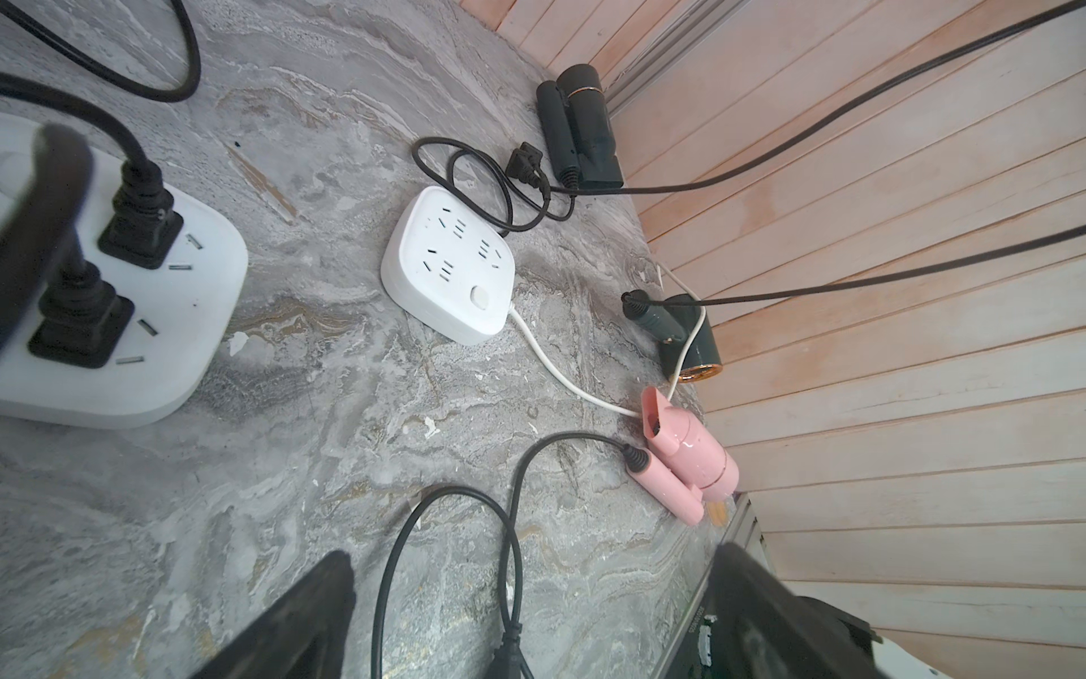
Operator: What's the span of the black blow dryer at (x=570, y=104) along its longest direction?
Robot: 15.8 centimetres
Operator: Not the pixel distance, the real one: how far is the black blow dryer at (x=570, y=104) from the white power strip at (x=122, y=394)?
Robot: 52.0 centimetres
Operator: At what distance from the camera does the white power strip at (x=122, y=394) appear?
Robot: 13.8 centimetres
